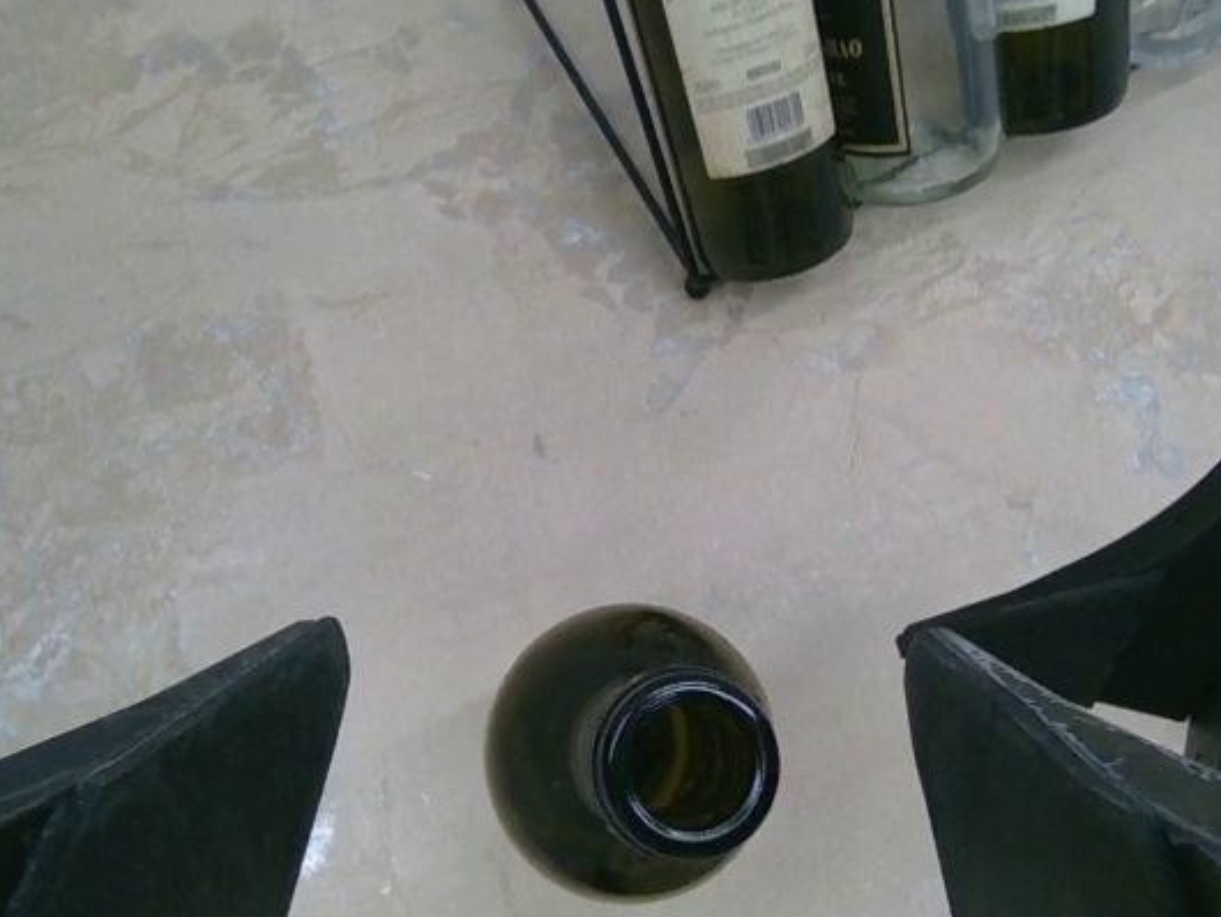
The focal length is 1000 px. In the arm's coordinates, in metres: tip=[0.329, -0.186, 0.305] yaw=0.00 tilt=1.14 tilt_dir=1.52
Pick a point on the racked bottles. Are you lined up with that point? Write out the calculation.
Racked bottles: at (733, 84)
Spot straight below the gripper: (602, 691)
Offset right in the image ≈ 0.048 m
Offset up in the image ≈ 0.239 m
Image right, in the arm's axes = (cos(yaw), sin(yaw)) = (cos(0.00), sin(0.00)) = (1.000, 0.000)
Image up, in the arm's axes = (-sin(yaw), cos(yaw)) = (0.000, 1.000)
Move = offset right * image right + offset up * image up = 0.048 * (1.000, 0.000) + 0.239 * (0.000, 1.000) = (0.048, 0.239) m
Goal = tip + move = (0.329, -0.186) + (0.048, 0.239) = (0.377, 0.053) m
Length of the move = sqrt(0.048^2 + 0.239^2) = 0.244 m
Lined up (within 0.02 m)? 0.244 >= 0.02, so no
